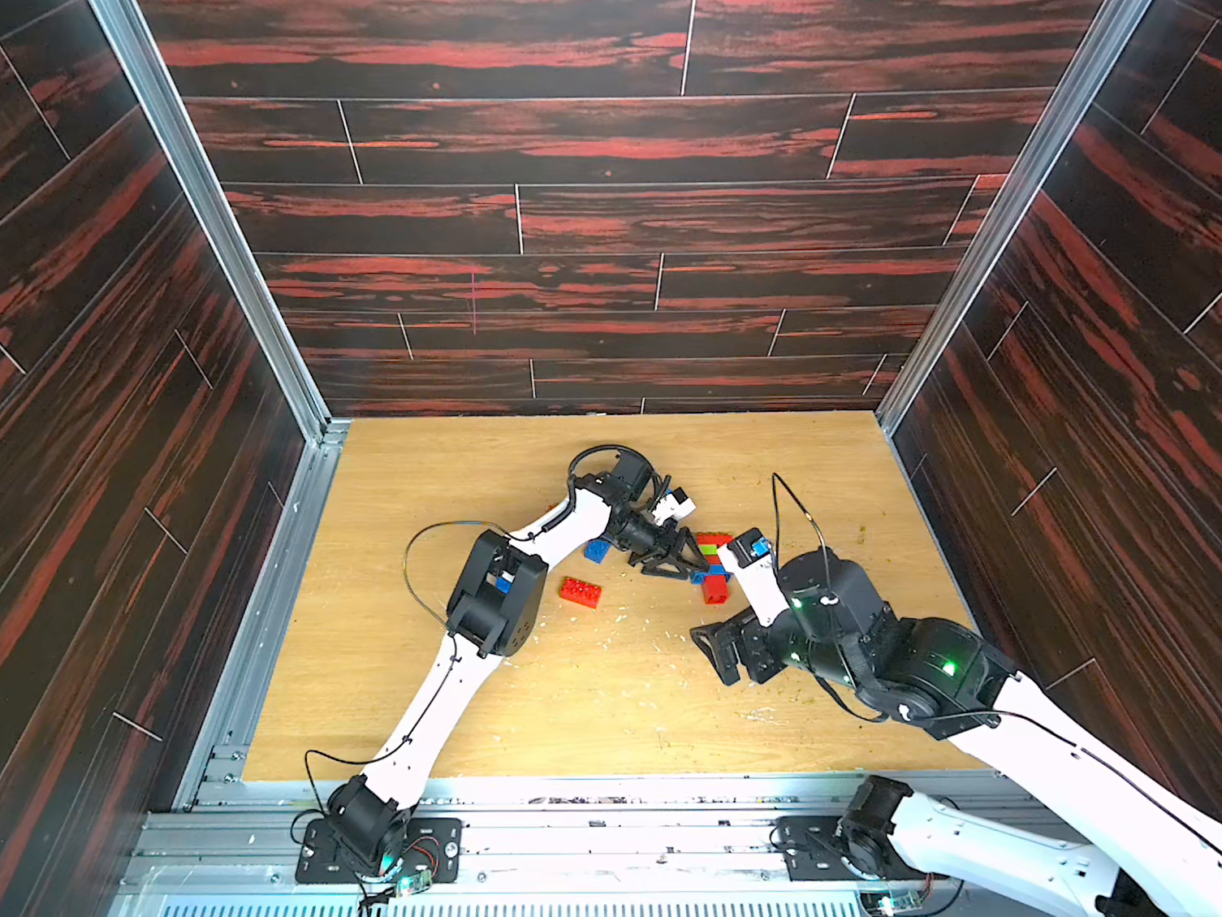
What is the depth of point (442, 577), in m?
1.008
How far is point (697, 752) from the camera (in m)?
0.834
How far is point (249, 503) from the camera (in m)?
1.011
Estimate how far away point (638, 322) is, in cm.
106.2
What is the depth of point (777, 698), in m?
0.879
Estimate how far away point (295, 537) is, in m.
1.084
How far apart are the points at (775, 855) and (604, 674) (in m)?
0.314
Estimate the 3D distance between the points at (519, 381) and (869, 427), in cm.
72.3
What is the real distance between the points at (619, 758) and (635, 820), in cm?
7.9
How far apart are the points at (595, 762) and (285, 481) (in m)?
0.787
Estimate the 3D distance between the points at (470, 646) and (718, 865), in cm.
41.8
